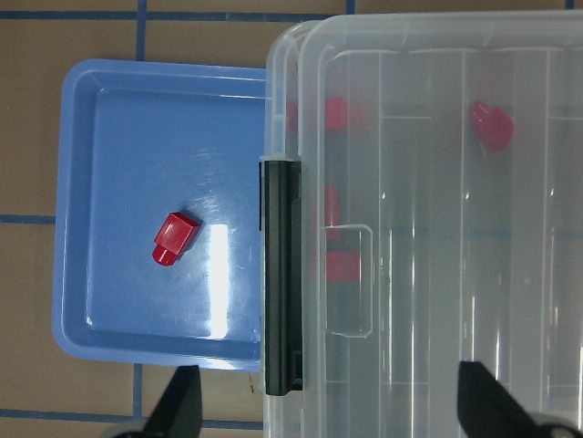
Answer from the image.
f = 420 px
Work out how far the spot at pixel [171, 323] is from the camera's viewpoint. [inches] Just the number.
19.3
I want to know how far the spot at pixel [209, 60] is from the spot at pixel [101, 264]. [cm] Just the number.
26.4
